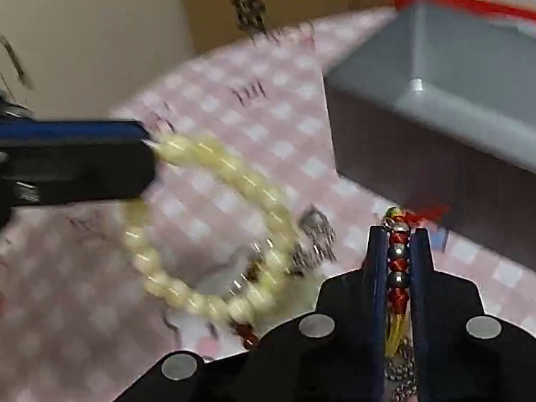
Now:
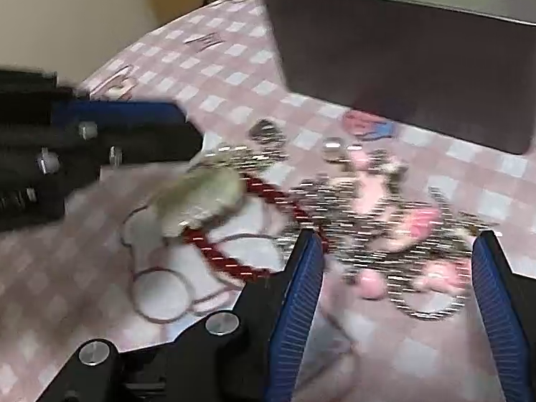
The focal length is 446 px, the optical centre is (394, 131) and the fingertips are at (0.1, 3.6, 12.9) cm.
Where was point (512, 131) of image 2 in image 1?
out of view
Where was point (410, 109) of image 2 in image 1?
[460, 213]
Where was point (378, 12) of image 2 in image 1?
[446, 139]
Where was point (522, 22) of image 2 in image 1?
out of view
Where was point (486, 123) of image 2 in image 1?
[533, 245]
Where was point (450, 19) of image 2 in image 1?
[517, 170]
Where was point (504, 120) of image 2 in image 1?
out of view
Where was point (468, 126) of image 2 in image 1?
[516, 242]
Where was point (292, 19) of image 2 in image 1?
[347, 105]
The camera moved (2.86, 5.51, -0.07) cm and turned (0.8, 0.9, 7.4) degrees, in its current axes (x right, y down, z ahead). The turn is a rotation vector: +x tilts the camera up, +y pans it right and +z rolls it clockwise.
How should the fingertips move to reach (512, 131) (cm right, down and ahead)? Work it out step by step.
Match in image 1: out of view, so can't triangulate
Depth by eye ≈ 19.0 cm
Right of the camera ≈ 5.2 cm
Down from the camera ≈ 0.0 cm
Offset = (right, down, depth) - fingertips = (5.2, 0.0, 19.0) - (0.1, 3.6, 12.9) = (5.1, -3.6, 6.1) cm
Between the fingers? no
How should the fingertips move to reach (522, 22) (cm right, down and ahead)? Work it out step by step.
Match in image 1: out of view, so can't triangulate
Depth by eye ≈ 15.5 cm
Right of the camera ≈ 4.7 cm
Down from the camera ≈ -4.0 cm
Offset = (right, down, depth) - fingertips = (4.7, -4.0, 15.5) - (0.1, 3.6, 12.9) = (4.6, -7.6, 2.6) cm
Between the fingers? no
